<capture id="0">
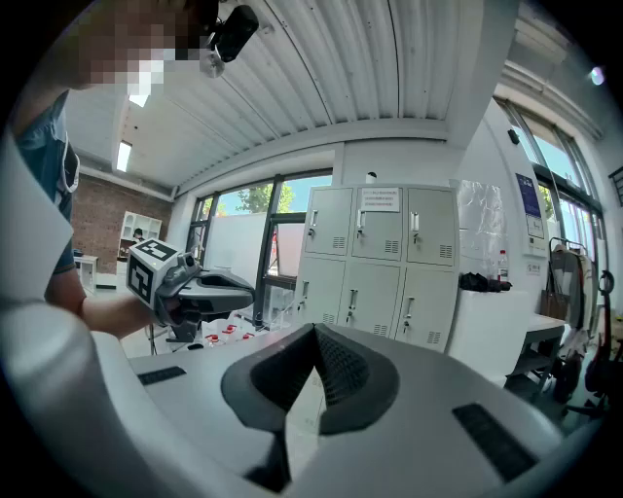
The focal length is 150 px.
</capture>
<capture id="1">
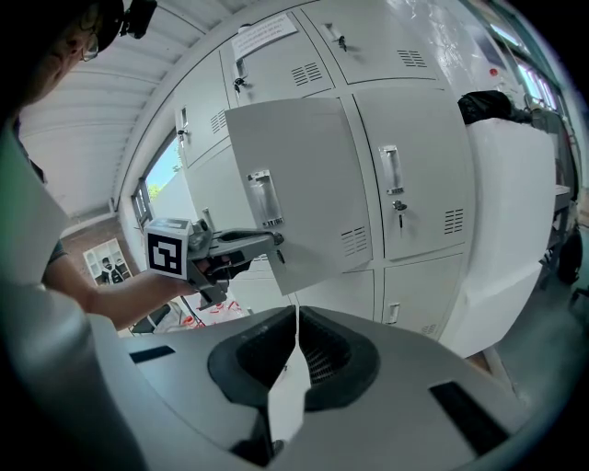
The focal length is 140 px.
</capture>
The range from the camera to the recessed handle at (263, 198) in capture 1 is 26.3 cm.
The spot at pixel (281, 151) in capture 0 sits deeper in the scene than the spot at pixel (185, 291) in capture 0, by 167.2 cm.
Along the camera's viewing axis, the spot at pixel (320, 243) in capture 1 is 32.0 cm out.
